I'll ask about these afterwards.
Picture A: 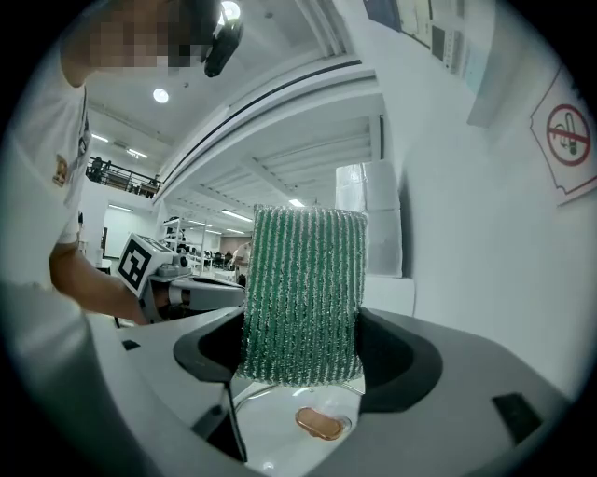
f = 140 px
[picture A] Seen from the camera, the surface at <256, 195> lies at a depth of 11 feet.
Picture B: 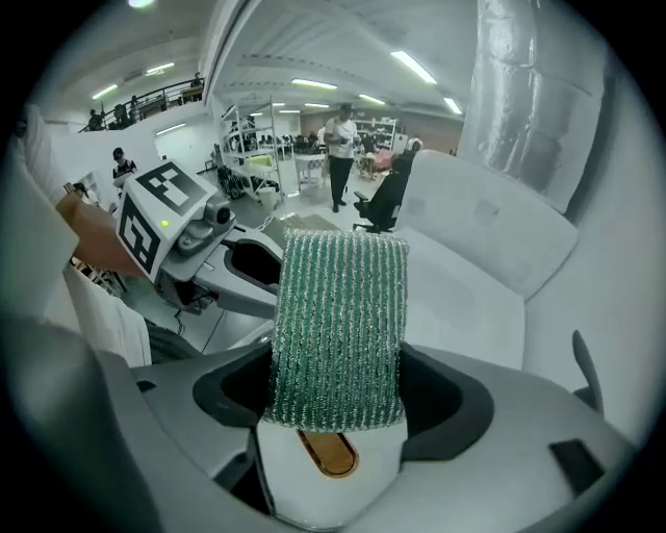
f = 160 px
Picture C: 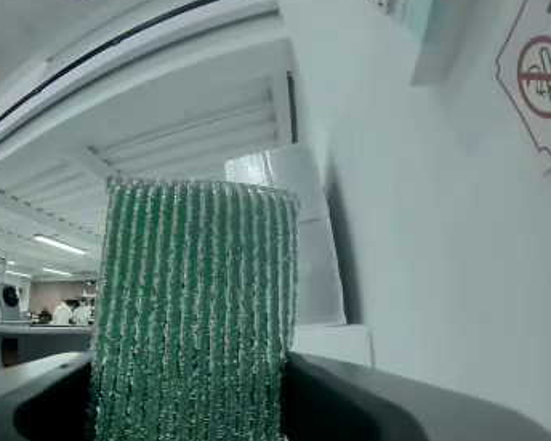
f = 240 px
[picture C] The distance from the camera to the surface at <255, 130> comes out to 7 feet.
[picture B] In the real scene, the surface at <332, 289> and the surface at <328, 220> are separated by 8 feet, point to point.
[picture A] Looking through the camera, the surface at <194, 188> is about 9 feet away.
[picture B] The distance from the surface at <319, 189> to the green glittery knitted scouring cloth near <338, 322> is 12 feet.
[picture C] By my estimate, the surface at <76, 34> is 7 feet from the camera.
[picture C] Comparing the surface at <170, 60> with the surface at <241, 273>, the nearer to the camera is the surface at <241, 273>.
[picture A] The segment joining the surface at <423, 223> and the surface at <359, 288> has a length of 2 feet.
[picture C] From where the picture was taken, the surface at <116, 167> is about 7 feet away.
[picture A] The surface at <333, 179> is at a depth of 9 feet.
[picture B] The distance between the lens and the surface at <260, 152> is 9 feet.
